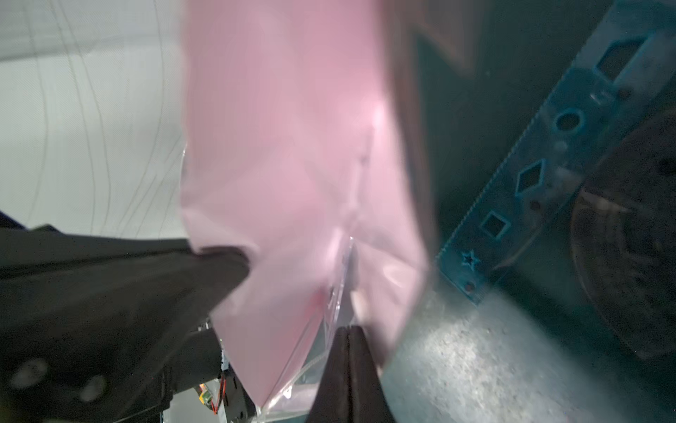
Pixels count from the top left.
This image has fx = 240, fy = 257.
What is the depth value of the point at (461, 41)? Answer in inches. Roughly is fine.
6 inches.
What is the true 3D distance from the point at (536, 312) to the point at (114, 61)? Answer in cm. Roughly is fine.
52 centimetres.
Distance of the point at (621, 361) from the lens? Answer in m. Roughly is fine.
0.09 metres.
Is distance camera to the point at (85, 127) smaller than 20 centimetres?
No.
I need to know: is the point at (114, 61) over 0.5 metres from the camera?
No.
